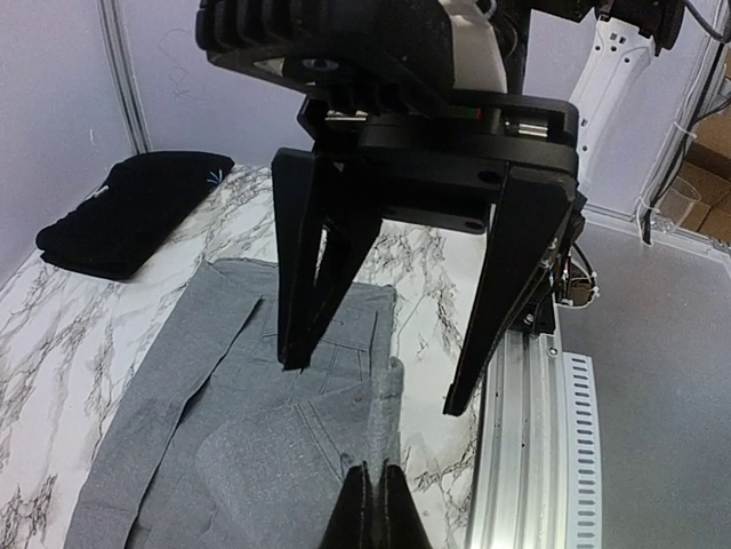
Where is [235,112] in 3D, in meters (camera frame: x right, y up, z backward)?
(-0.253, 0.312, -0.635)

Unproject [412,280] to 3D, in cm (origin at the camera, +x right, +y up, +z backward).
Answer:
(4.8, 0.2, -45.6)

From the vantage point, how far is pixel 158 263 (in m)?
0.462

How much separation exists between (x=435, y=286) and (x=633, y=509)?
331 millimetres

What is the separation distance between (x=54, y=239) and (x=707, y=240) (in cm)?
116.1

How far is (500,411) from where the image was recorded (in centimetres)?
34.6

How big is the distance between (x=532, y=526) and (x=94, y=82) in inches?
36.73

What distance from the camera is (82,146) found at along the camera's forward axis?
561 millimetres

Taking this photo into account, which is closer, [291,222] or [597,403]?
[291,222]

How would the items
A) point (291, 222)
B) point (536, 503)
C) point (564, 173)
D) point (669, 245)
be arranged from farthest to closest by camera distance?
point (669, 245) > point (536, 503) > point (291, 222) > point (564, 173)

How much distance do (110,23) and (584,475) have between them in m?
0.993

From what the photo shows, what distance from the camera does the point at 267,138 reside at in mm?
664

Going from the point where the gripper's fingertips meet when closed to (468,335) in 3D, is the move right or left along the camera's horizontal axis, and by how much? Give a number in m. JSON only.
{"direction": "right", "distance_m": 0.027}

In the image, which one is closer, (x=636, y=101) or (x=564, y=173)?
(x=564, y=173)

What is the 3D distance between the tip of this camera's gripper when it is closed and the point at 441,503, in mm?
238

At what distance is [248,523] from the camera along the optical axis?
5.12 inches

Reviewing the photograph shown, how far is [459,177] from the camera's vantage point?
0.380ft

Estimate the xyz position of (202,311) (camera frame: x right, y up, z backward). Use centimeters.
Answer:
(-19.2, -3.3, -40.6)

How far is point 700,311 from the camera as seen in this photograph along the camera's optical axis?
1.444 feet

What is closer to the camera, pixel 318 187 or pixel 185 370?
pixel 318 187

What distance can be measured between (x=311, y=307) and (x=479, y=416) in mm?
257

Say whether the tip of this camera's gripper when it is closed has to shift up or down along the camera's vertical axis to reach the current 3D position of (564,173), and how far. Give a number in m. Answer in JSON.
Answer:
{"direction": "up", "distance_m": 0.084}

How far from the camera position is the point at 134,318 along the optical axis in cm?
39.9

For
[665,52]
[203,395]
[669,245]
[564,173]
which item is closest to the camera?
[564,173]

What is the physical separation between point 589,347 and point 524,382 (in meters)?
0.106

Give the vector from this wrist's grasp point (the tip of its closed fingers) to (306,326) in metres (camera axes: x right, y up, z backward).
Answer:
(-0.027, 0.036, -0.055)

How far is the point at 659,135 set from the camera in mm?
470
